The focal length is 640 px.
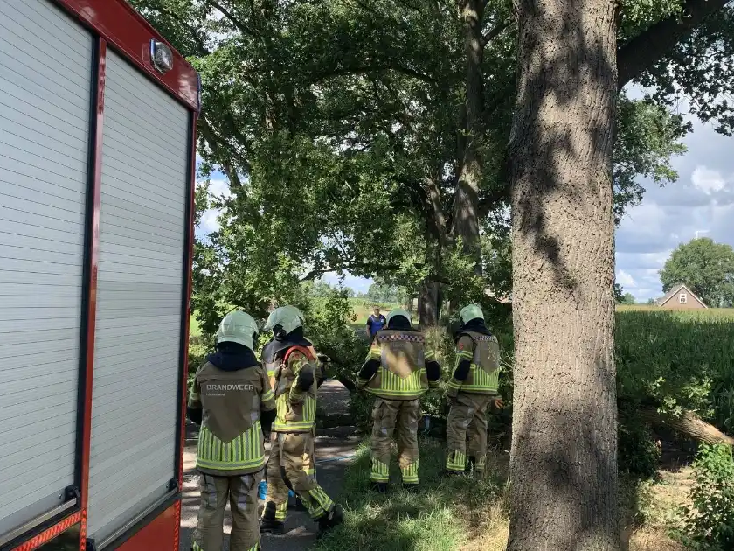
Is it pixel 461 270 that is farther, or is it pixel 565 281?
pixel 461 270

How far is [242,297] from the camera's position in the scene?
9.41m

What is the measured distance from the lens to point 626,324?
1866 cm

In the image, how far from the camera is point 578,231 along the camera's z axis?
4134 mm

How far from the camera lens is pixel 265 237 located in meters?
9.35

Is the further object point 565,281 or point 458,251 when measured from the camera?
point 458,251

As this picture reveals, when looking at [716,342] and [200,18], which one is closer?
[716,342]

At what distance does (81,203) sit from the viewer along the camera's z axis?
246 centimetres

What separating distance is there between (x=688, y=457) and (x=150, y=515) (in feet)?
24.0

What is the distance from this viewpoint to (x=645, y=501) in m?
6.02

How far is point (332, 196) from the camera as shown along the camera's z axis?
10315 millimetres

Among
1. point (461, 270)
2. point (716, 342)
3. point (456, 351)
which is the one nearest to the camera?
point (456, 351)

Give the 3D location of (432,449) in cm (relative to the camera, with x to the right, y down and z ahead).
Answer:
(88, 231, 856)

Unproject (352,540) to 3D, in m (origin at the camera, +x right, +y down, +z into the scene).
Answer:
(-0.12, 2.21, 5.39)

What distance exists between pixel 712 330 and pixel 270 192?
442 inches

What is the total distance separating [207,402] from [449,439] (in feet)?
12.2

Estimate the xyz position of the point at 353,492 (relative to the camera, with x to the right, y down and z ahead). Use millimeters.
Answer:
(-140, 2289, 6800)

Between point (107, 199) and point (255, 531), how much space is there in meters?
2.88

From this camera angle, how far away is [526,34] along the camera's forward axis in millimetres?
4455

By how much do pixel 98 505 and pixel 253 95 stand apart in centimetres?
1159

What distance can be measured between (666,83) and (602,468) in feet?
39.7

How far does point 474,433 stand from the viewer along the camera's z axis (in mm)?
7652

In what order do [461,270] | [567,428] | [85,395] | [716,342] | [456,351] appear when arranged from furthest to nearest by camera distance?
[716,342] → [461,270] → [456,351] → [567,428] → [85,395]
